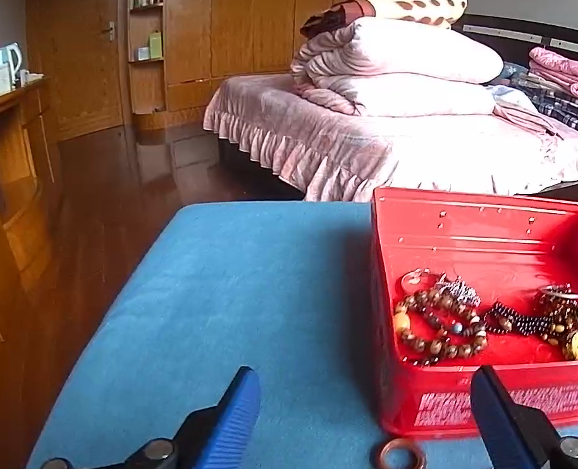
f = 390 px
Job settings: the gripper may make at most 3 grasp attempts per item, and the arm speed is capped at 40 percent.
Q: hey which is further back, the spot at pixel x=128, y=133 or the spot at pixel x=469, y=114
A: The spot at pixel x=128, y=133.
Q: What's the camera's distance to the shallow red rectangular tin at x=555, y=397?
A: 168 millimeters.
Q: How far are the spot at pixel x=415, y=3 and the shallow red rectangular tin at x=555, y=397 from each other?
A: 1244 millimeters.
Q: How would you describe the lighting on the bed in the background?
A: The bed is brightly lit, with some pale areas appearing washed out.
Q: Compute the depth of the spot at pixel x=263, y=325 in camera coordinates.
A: 300 millimeters.
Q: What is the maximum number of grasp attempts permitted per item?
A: The gripper is permitted at most 3 grasp attempts per item.
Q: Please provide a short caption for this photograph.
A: Robot gripper near a container of beaded jewellery
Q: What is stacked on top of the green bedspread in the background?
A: The bedspread is pink; folded bedding is stacked on it.
